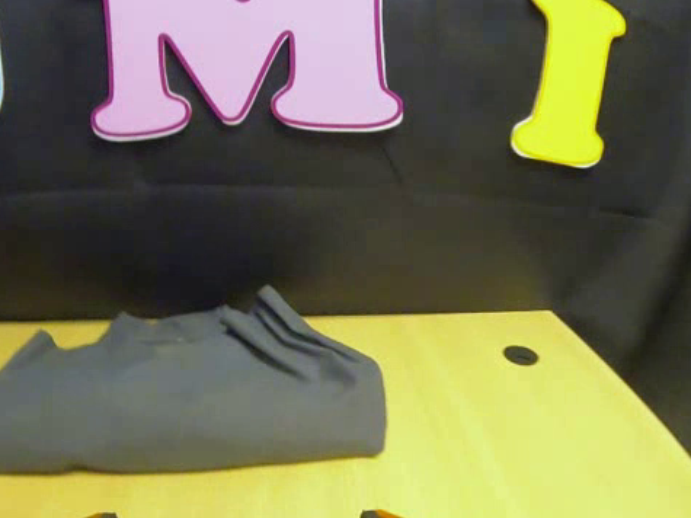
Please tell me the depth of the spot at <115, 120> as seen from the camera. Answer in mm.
Roughly 461 millimetres
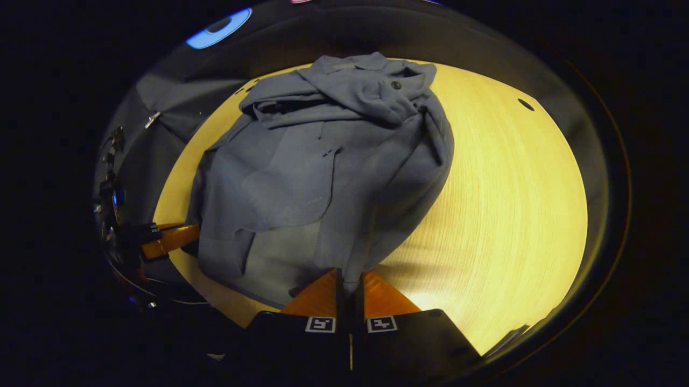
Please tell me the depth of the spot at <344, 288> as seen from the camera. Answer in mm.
Roughly 105 millimetres
